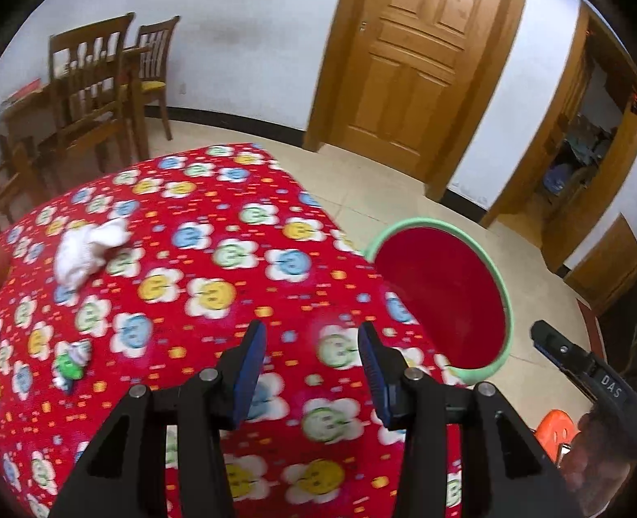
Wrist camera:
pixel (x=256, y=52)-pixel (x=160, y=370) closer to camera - pixel (x=160, y=370)
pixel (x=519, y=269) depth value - 1.29 m
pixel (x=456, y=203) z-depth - 1.47 m
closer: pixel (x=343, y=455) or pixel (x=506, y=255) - pixel (x=343, y=455)
